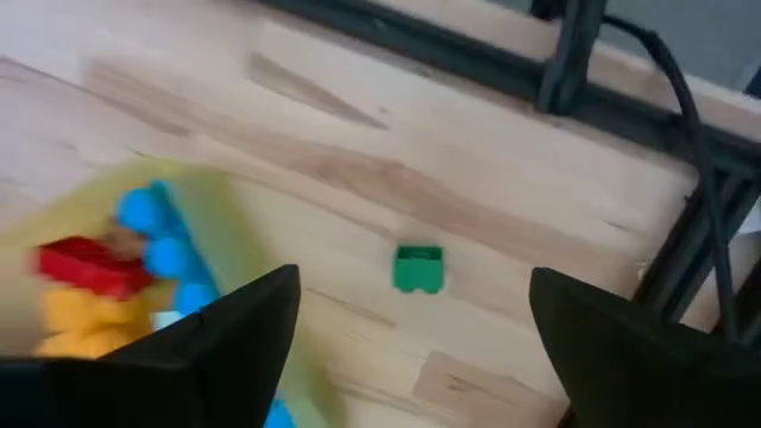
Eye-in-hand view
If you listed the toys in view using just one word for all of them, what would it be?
Bricks

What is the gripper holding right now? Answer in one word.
Nothing

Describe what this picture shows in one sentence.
A gripper is above a wooden surface with a small green brick on it, next to a yellow tray of colourful bricks and a black frame with a cable.

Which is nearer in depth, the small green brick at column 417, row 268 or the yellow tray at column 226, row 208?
the small green brick

